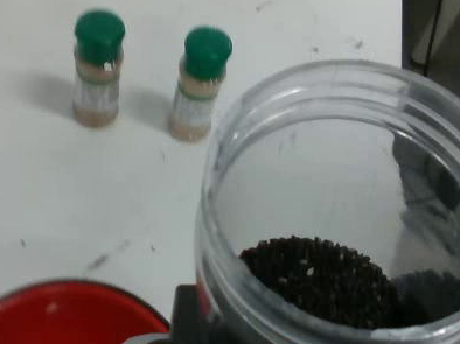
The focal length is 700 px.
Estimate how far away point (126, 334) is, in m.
0.466
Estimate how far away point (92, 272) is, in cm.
52.8
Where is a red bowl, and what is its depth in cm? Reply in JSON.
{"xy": [41, 321], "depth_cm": 46.2}
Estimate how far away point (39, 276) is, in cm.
51.9
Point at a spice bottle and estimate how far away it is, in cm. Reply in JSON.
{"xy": [207, 43], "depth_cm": 52.1}
